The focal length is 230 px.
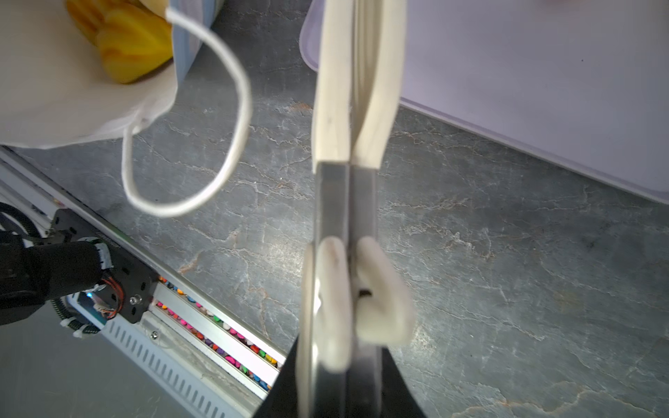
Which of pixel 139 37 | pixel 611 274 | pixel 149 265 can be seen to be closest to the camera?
pixel 611 274

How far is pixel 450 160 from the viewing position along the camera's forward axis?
23.1cm

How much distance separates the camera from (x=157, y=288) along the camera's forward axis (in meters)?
0.316

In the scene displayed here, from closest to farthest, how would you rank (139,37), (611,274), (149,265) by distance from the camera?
1. (611,274)
2. (139,37)
3. (149,265)

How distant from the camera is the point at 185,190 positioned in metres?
0.305

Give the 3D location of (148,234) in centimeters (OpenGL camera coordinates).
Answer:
(-25.8, -4.3, -31.8)

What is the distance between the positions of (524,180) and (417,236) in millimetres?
107

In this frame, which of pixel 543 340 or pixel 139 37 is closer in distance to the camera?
pixel 543 340

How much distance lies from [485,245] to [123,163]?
45.9 centimetres

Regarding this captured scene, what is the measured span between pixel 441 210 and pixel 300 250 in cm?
15.6

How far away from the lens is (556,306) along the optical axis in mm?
210

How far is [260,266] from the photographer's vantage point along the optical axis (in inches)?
10.94

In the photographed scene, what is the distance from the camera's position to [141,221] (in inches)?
12.63

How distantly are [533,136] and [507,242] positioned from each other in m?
0.093

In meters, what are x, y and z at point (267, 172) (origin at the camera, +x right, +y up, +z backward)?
(-0.084, 0.032, -0.277)

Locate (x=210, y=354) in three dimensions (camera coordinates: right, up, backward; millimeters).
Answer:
(-161, -181, -295)

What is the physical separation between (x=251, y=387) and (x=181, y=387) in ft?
0.329

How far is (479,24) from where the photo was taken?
0.735 feet

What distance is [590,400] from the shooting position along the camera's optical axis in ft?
0.669

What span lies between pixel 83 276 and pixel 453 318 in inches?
17.31

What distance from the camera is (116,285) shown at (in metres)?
0.315

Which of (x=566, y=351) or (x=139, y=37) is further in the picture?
(x=139, y=37)
